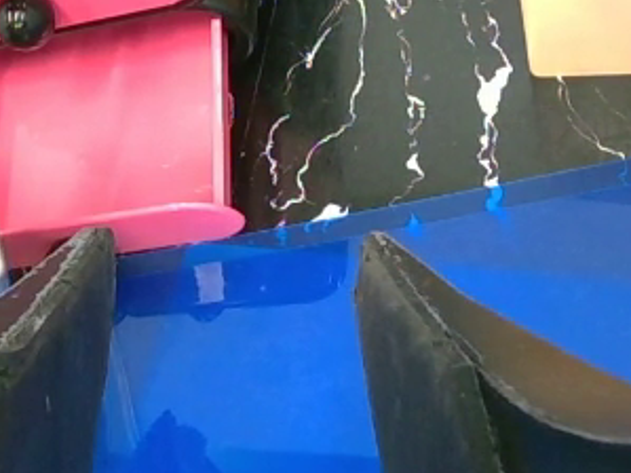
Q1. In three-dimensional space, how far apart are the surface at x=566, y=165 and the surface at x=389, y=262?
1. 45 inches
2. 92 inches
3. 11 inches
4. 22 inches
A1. 3

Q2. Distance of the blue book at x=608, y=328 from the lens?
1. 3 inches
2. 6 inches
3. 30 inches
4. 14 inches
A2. 4

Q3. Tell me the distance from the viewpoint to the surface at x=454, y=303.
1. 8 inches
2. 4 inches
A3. 2

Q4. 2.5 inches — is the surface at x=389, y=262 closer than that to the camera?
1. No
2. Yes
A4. 1

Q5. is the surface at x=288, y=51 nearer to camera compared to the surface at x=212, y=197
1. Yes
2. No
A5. 2

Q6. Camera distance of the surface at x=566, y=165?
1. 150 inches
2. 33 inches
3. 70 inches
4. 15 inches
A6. 4

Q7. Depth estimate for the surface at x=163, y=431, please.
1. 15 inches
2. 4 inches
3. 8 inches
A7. 1

